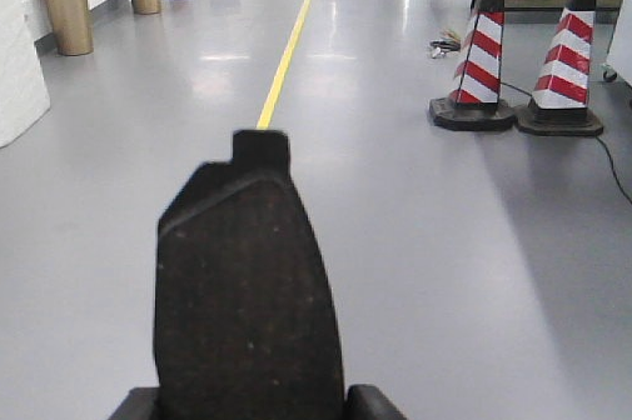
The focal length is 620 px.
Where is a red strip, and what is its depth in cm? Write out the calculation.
Position in the image: (552, 84)
Endpoints: (538, 80), (587, 95)
Apparent size = sqrt((587 - 538)^2 + (95 - 80)^2) = 51 px
True size ≈ 22.3 cm
Distance from the camera = focal length * true size / apparent size = 620 * 22.3 / 51 = 271.1 cm
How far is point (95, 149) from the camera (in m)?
2.89
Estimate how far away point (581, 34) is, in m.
2.73
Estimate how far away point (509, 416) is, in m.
1.46
